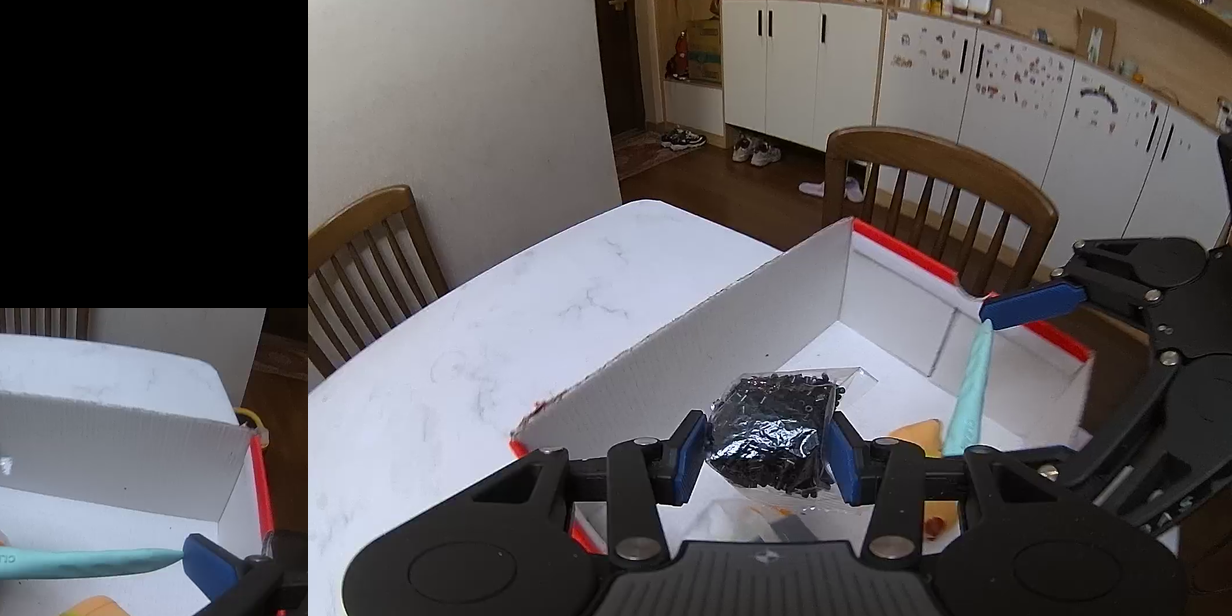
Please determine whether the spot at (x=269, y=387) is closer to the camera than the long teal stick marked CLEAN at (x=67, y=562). no
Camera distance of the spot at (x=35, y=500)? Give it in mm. approx. 327mm
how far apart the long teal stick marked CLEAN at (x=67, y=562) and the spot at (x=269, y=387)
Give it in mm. approx. 2284mm
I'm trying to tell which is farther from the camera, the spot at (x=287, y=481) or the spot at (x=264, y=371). the spot at (x=264, y=371)
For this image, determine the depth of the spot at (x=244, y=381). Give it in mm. approx. 1362mm
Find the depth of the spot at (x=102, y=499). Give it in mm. approx. 333mm
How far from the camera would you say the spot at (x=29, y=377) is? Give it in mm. approx. 489mm
